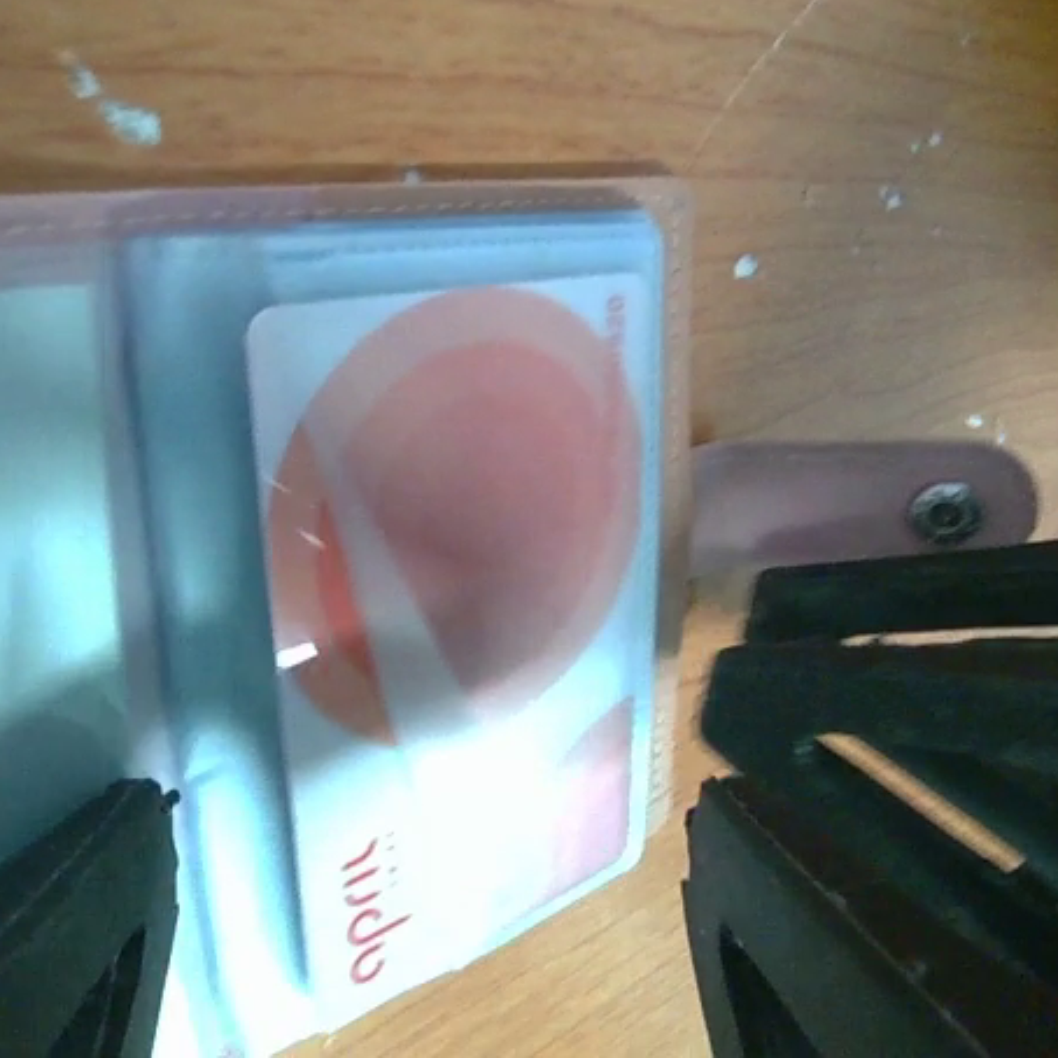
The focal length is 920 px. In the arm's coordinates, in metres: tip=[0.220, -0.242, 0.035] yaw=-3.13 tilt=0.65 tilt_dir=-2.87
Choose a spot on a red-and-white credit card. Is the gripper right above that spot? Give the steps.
Red-and-white credit card: pixel (457, 593)
Spot straight below the gripper: (368, 785)
Error right in the picture ≈ 0.012 m
Error up in the picture ≈ 0.020 m
Picture right, in the arm's axes = (cos(yaw), sin(yaw)) = (cos(-3.13), sin(-3.13)) = (-1.000, -0.012)
Picture up, in the arm's axes = (-sin(yaw), cos(yaw)) = (0.012, -1.000)
Move = error right × picture right + error up × picture up = 0.012 × (-1.000, -0.012) + 0.020 × (0.012, -1.000) = (-0.012, -0.020) m
Goal = tip + move = (0.220, -0.242) + (-0.012, -0.020) = (0.208, -0.262) m
Distance to move = √((-0.012)² + (-0.020)²) = 0.023 m
Lined up (within 0.02 m)? 0.023 ≥ 0.02, so no
